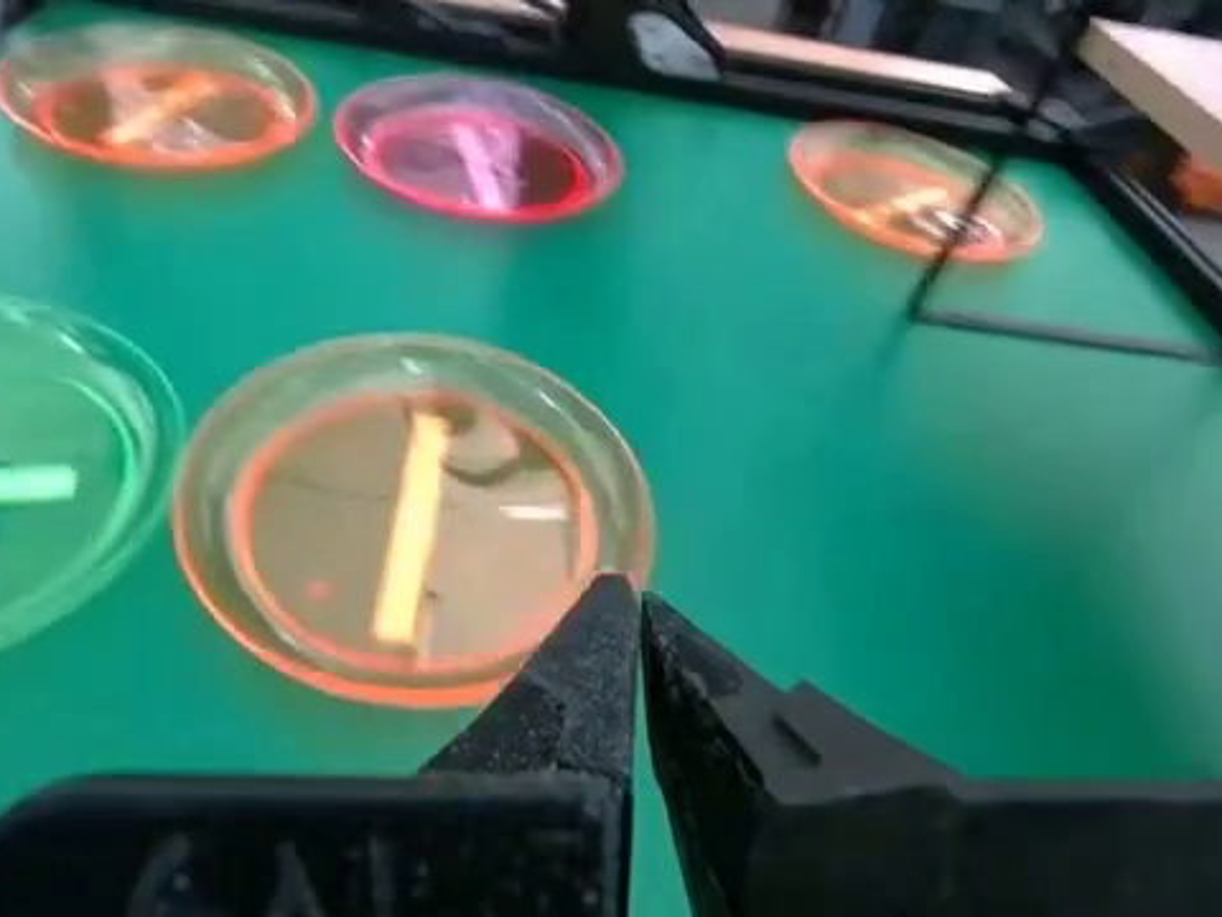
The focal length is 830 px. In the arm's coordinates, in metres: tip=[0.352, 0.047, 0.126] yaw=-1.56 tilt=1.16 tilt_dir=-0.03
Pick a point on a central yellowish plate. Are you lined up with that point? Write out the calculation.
Central yellowish plate: pixel (406, 510)
Going straight down, the gripper lands: below the image
Gap right in the image ≈ -0.046 m
Gap up in the image ≈ 0.127 m
Image right, in the arm's axes = (cos(yaw), sin(yaw)) = (cos(-1.56), sin(-1.56)) = (0.011, -1.000)
Image up, in the arm's axes = (-sin(yaw), cos(yaw)) = (1.000, 0.011)
Move = gap right * image right + gap up * image up = -0.046 * (0.011, -1.000) + 0.127 * (1.000, 0.011) = (0.126, 0.047) m
Goal = tip + move = (0.352, 0.047) + (0.126, 0.047) = (0.478, 0.094) m
Distance to move = sqrt(0.126^2 + 0.047^2) = 0.134 m
Lined up (within 0.02 m)? 0.134 >= 0.02, so no
